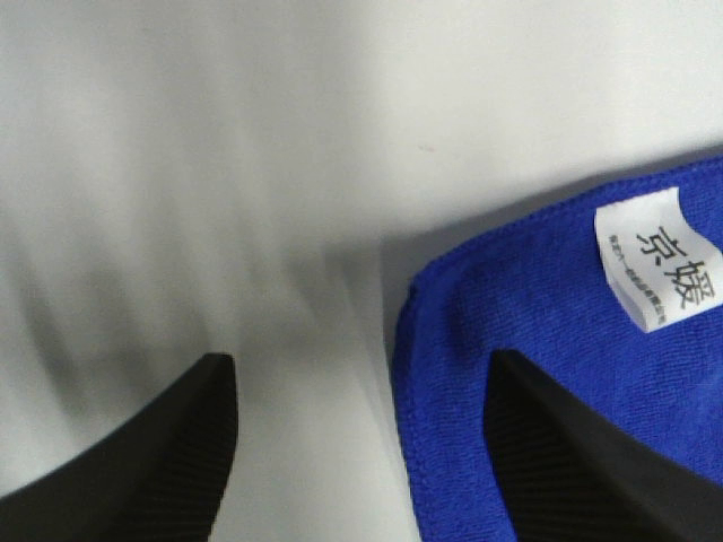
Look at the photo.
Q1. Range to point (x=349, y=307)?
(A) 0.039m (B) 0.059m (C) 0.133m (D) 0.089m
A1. C

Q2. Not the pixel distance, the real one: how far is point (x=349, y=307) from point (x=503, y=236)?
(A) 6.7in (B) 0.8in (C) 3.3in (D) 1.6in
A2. D

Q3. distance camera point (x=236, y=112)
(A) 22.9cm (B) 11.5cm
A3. B

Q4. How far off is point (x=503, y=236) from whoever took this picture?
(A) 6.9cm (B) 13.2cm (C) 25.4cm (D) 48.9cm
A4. B

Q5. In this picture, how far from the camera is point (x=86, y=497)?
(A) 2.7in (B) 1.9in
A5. A

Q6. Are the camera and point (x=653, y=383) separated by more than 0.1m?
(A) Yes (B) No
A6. A

